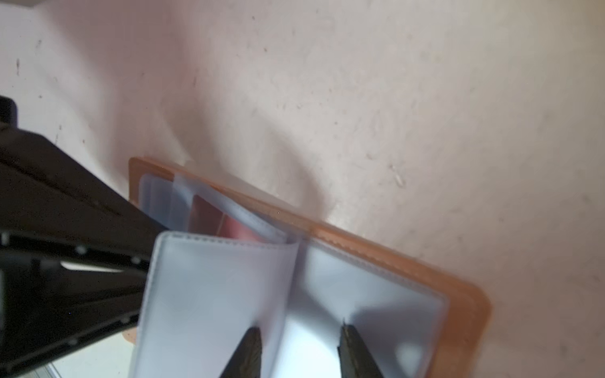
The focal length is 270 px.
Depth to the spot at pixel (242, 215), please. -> About 11 centimeters
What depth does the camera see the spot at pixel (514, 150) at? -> About 7 centimeters
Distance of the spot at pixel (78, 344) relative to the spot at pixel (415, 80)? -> About 14 centimeters
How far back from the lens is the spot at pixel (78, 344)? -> About 9 centimeters
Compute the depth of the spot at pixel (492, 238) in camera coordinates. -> About 7 centimeters
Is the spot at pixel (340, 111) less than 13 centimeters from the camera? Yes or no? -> Yes
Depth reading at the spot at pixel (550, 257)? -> About 7 centimeters
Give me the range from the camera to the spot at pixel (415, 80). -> About 7 centimeters
